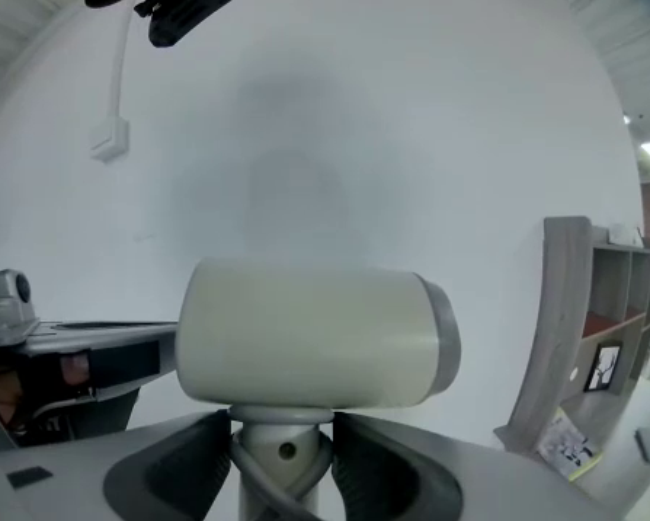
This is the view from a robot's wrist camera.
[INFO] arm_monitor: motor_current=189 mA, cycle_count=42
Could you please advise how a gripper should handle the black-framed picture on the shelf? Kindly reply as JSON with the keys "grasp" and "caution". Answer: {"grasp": "Hold the frame gently by its opposite side edges", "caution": "Avoid pressing on the front of the picture and keep clear of the shelf walls"}
Kindly provide the distance between the point at [249, 338] and the spot located at [311, 335]. Answer in centimeters. Answer: 2.1
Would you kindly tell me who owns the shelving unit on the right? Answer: Sorry, the photo can't show that.
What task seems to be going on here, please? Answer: Unclear; no object is being handled
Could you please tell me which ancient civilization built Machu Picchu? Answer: Machu Picchu was built by the Inca civilization.
How far is the point at [359, 233] located from the point at [165, 313]? Answer in centimeters. Answer: 43.7
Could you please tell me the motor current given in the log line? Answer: 189 mA
Which is the more distant of the point at [359, 233] and the spot located at [311, 335]? Answer: point at [359, 233]
